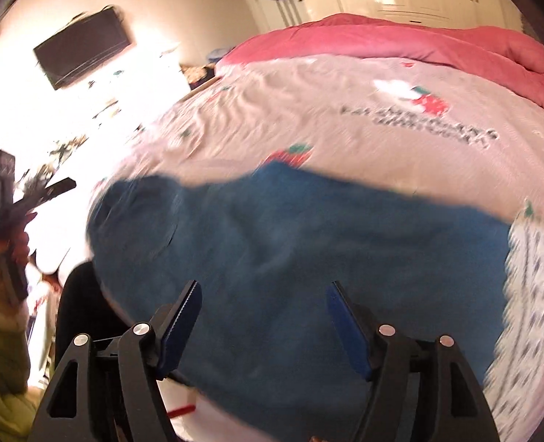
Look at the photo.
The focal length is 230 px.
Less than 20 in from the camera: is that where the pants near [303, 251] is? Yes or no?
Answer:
yes
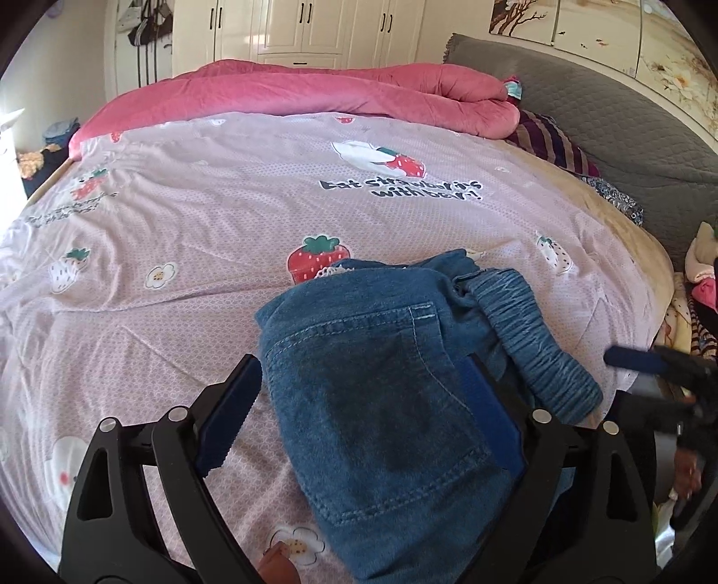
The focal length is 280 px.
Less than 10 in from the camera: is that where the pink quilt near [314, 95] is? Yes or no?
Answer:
no
